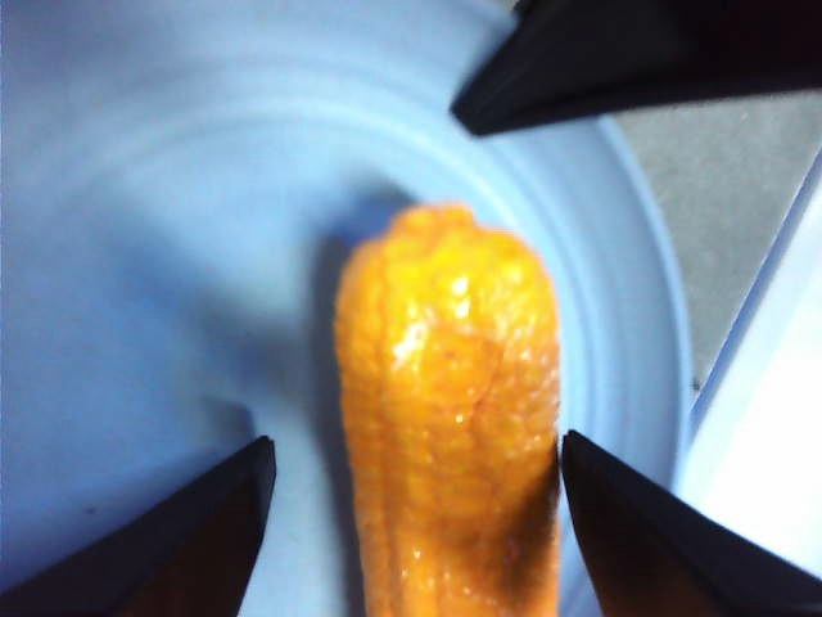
How far across, left or right, is the light-blue plate at (201, 151) from the jaws?
left: 59 millimetres
What's the approach-axis offset to the light-blue plate at (201, 151) from the fingertips?
55 millimetres
Is the corn at (446, 324) left or right of the gripper, and by how much?
right: 4 millimetres
What up/down adjustment of the end effector, in its own frame, centers it on the corn at (446, 324)?
up: 29 millimetres
Seen from my wrist camera, is the light-blue plate at (201, 151) above or below my line, and how far?
up: 56 millimetres
